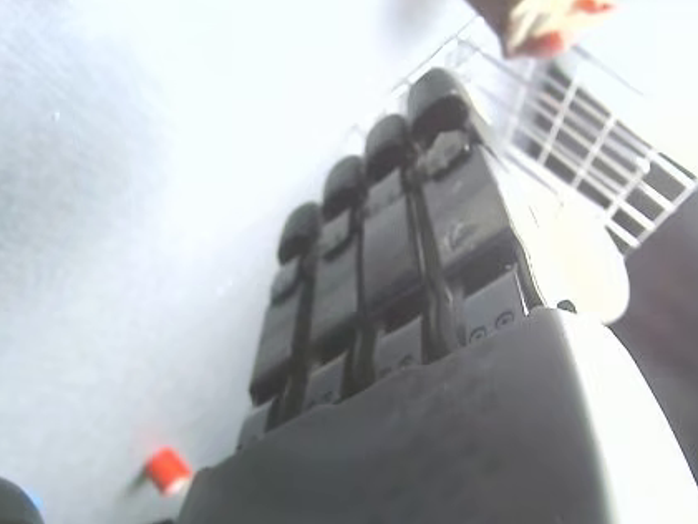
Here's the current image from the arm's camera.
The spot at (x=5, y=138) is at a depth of 17 centimeters.
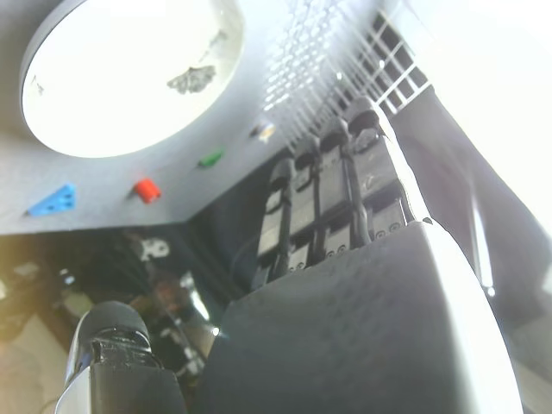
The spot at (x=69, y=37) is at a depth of 18 centimeters.
